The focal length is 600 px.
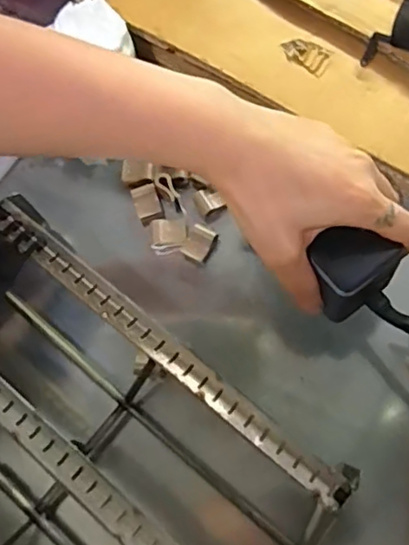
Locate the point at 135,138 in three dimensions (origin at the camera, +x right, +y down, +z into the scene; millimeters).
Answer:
(-34, -69, 305)

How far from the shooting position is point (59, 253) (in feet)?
1.394

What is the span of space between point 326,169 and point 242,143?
0.163ft

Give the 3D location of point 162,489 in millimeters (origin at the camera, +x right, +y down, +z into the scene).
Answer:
(-28, 160, 479)

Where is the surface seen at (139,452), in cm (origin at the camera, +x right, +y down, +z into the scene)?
(-4.7, 13.6, 49.1)

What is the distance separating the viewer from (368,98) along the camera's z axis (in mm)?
463

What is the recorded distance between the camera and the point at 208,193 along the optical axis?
478 millimetres

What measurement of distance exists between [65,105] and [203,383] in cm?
18.5

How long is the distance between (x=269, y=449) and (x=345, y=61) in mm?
309

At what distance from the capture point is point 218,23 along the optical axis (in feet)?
1.637

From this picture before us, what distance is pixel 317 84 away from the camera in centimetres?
47.2

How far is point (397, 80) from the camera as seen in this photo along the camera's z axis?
0.461 meters

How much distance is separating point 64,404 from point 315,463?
231 mm

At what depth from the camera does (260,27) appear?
0.493 m

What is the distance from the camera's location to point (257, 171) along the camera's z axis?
1.036 ft

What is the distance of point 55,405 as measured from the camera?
50.9 centimetres

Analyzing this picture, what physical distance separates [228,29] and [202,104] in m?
0.233

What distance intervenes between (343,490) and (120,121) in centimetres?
23.8
